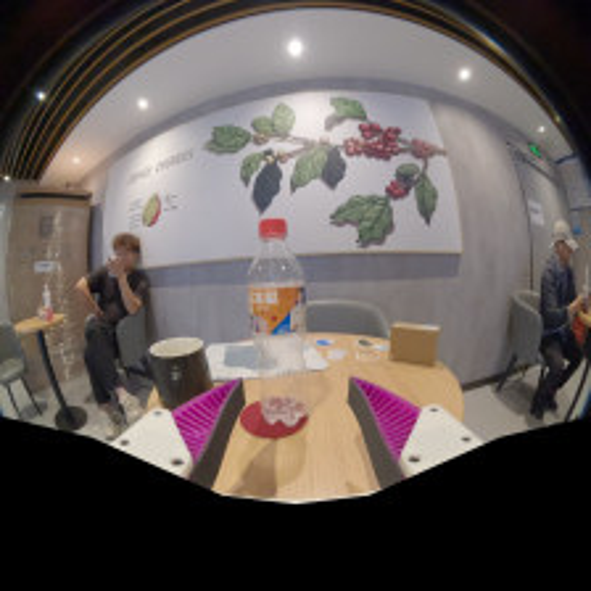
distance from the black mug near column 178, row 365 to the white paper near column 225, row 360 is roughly 22.6 cm
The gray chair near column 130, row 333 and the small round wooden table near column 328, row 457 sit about 171.1 cm from each other.
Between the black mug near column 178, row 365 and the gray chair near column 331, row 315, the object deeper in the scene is the gray chair.
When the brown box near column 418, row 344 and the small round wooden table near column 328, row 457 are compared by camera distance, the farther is the brown box.
